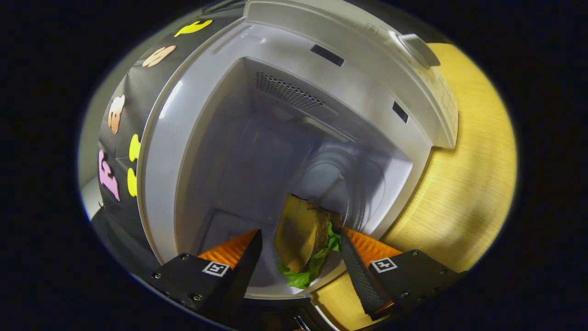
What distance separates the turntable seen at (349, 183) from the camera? about 179 millimetres
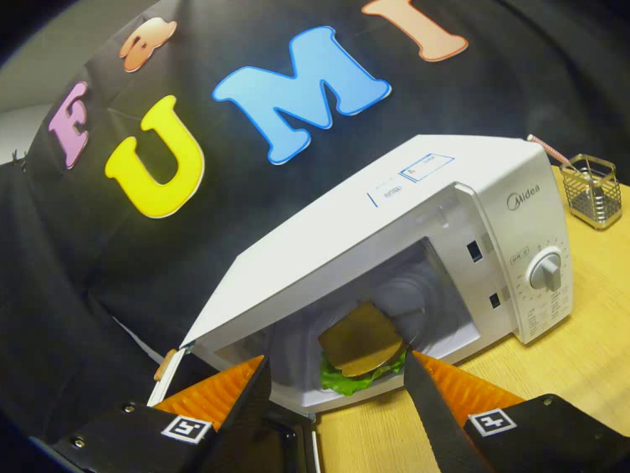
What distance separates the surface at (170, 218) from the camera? about 679 millimetres
